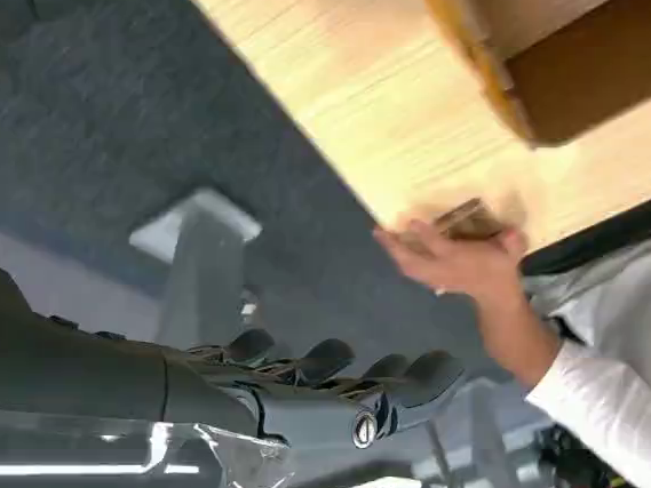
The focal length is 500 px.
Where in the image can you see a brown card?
[468, 220]

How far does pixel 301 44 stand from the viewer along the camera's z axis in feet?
1.045

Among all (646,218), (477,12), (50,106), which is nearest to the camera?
(477,12)

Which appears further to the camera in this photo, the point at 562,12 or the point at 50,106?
the point at 50,106

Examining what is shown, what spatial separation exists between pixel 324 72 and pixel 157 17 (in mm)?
855

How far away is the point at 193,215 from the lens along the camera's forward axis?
4.891ft

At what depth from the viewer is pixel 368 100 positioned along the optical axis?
367 mm

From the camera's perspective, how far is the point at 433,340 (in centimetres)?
281.8

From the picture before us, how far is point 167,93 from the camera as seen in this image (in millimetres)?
1178

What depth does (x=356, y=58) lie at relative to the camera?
1.107 ft

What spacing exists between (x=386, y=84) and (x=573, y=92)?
14.8cm

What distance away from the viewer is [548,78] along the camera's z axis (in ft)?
0.814

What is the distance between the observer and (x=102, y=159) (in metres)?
1.291

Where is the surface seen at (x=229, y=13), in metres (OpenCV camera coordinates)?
(-0.057, -0.137, 0.293)

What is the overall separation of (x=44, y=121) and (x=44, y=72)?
0.140 metres

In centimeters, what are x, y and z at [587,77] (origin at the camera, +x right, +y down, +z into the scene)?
(12.4, -7.9, 23.7)

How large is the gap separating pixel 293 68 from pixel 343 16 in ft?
0.150

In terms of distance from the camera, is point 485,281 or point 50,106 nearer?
point 485,281
